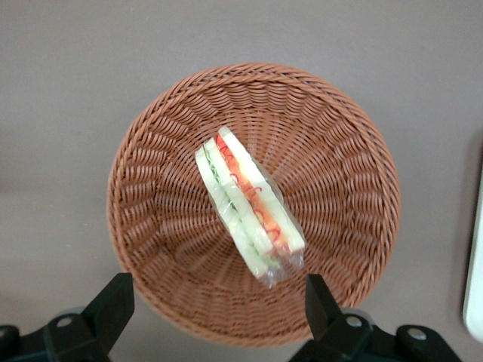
- Find the basket. Give the pixel, then the depth in cm.
- (347, 151), 30 centimeters
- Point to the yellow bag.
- No yellow bag visible.
